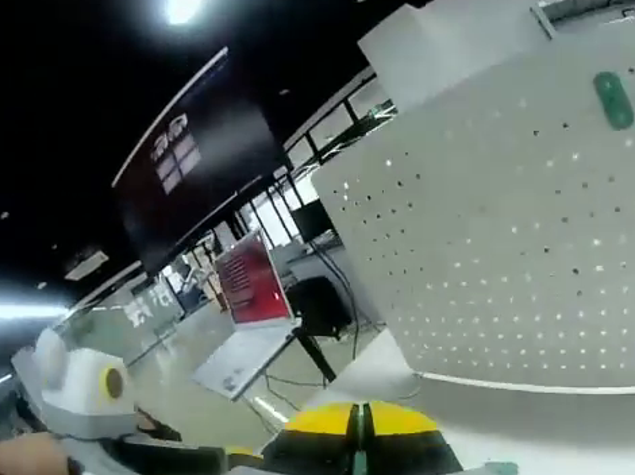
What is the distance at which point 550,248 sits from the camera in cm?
19.3

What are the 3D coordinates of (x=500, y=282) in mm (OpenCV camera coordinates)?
(187, 43, 249)

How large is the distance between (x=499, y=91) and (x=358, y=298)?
8.372 feet

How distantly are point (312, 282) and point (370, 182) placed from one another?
228.8 cm

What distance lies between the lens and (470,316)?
0.973ft

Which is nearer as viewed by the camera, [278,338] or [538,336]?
[538,336]

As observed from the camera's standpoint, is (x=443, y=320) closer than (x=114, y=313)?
Yes

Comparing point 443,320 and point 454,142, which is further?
point 443,320

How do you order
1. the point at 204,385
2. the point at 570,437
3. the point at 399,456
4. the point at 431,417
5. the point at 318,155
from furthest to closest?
1. the point at 318,155
2. the point at 204,385
3. the point at 431,417
4. the point at 570,437
5. the point at 399,456

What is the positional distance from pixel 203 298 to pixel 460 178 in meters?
4.910

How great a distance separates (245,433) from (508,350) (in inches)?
82.90

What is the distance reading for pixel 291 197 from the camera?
5.962 meters

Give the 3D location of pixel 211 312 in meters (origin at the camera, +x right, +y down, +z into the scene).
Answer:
(-1.792, 1.191, 4.418)

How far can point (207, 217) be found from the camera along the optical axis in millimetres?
662

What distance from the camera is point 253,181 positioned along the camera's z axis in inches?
23.24

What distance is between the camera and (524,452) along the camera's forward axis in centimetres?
18.2

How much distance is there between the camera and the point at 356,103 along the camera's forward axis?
152.62 inches

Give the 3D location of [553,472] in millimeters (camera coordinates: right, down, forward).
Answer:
(230, 234, 134)

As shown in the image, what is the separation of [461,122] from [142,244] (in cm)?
88.3

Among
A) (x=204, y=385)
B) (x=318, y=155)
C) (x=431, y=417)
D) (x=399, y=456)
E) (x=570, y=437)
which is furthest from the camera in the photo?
(x=318, y=155)

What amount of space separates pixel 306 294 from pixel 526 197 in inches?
96.93

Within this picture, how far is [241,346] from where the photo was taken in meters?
0.743

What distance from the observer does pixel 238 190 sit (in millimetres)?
608
